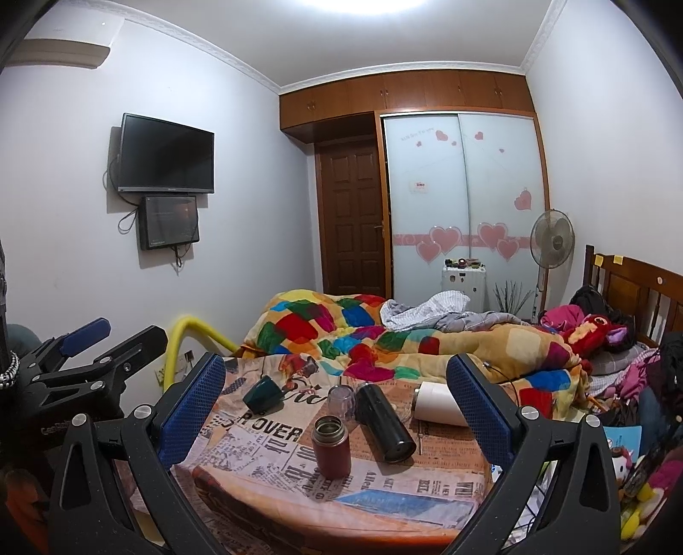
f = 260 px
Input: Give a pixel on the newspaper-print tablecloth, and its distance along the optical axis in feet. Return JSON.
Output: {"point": [272, 452], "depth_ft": 1.5}
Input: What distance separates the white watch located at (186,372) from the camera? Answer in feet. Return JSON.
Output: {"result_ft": null}
